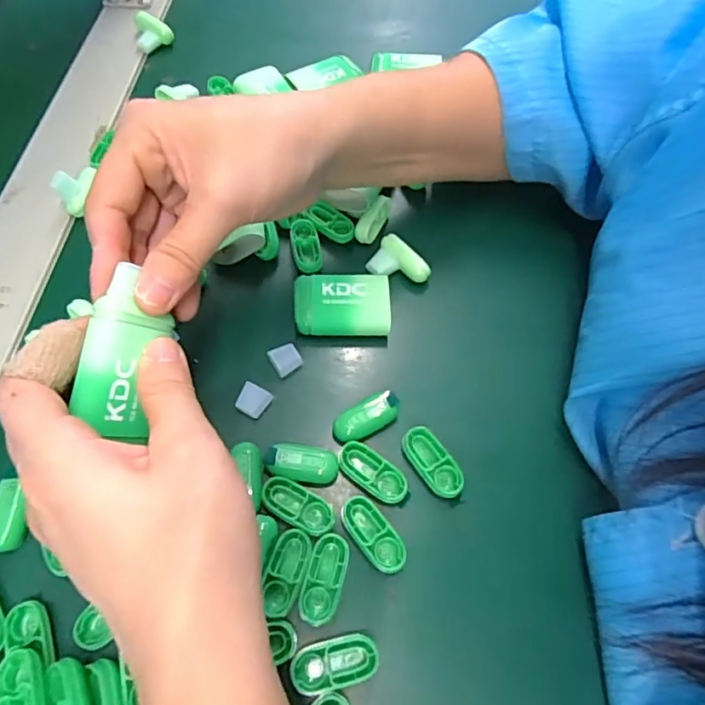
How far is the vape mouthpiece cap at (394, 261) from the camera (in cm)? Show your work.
Endpoints: (377, 250), (427, 281)
True size ≈ 3.3 cm
Apparent size = √((427 − 377)² + (281 − 250)²) = 59 px
Focal length ≈ 530 px
Distance = focal length × true size / apparent size = 530 × 3.3 / 59 = 29.6 cm
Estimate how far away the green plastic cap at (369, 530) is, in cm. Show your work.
Endpoints: (346, 501), (401, 570)
True size ≈ 3.9 cm
Apparent size = √((401 − 346)² + (570 − 501)²) = 88 px
Distance = focal length × true size / apparent size = 530 × 3.9 / 88 = 23.5 cm
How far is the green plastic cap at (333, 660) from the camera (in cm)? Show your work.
Endpoints: (289, 676), (378, 653)
True size ≈ 3.5 cm
Apparent size = √((378 − 289)² + (676 − 653)²) = 92 px
Distance = focal length × true size / apparent size = 530 × 3.5 / 92 = 20.2 cm
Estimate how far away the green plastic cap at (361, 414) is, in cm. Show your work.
Endpoints: (333, 437), (397, 400)
True size ≈ 3.6 cm
Apparent size = √((397 − 333)² + (437 − 400)²) = 74 px
Distance = focal length × true size / apparent size = 530 × 3.6 / 74 = 25.8 cm
